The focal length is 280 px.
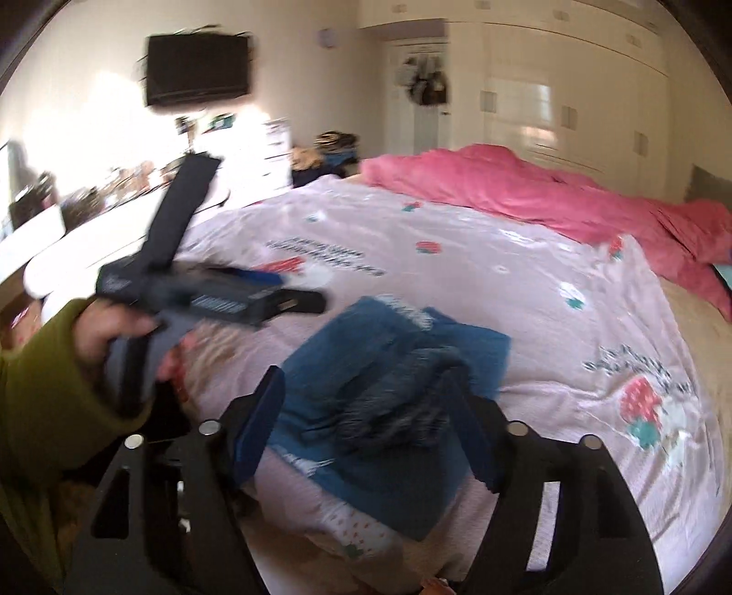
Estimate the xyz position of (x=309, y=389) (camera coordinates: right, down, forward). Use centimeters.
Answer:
(-4.9, 8.0, 24.3)

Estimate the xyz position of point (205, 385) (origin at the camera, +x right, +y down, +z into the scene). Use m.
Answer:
(-0.185, 0.098, 0.280)

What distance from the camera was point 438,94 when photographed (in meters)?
2.565

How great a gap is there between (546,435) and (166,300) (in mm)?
314

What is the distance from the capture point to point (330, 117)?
2.300m

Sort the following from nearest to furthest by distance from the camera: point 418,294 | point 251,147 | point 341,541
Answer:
point 341,541, point 418,294, point 251,147

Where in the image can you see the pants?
(393, 389)

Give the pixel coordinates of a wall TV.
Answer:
(197, 68)

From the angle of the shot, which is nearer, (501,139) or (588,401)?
(588,401)

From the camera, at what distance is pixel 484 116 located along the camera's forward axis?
6.799ft

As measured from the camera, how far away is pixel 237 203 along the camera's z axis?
4.729 ft

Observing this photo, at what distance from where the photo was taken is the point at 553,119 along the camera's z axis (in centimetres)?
172.3

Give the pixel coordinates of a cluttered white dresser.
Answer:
(114, 214)

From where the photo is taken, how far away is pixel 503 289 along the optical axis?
1.375 feet

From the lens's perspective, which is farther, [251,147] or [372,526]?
[251,147]

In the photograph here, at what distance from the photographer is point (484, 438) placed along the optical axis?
74 millimetres

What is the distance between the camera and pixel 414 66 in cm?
245.6

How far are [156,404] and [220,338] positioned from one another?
0.128m

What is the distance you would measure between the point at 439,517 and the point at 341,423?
113 mm

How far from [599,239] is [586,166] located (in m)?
2.100
